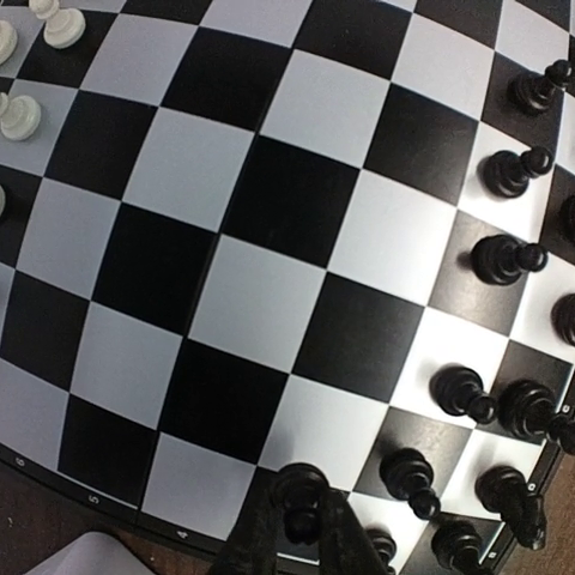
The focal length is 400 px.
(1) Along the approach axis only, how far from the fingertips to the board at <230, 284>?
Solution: 42 mm
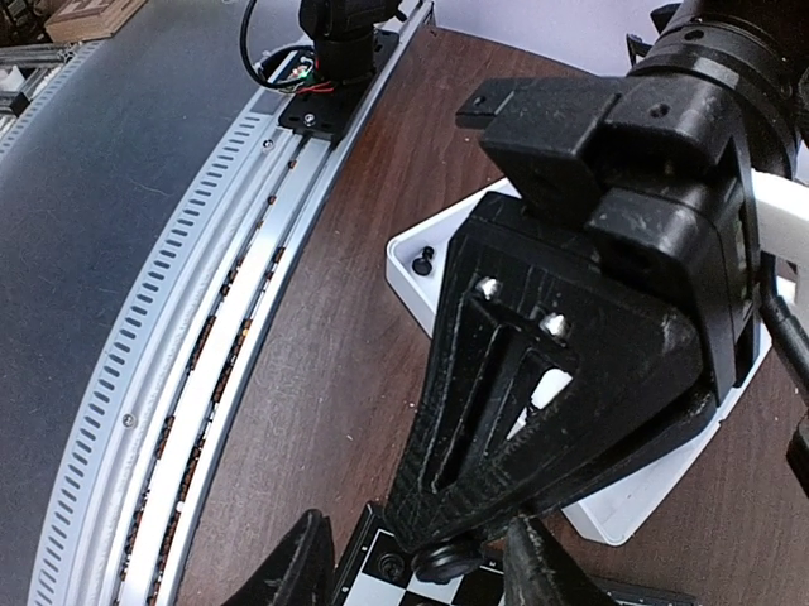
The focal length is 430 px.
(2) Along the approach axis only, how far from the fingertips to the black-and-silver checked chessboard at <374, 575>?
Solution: 83 mm
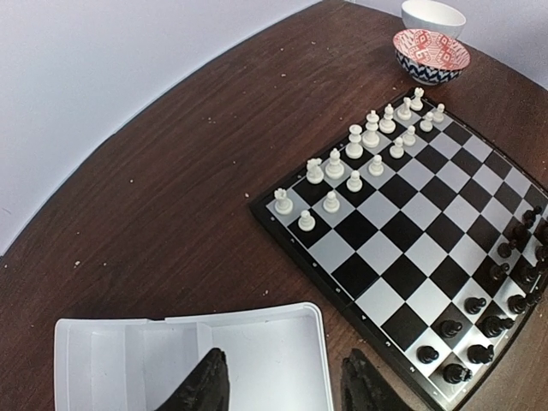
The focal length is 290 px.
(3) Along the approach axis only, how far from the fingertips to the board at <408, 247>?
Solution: 152 mm
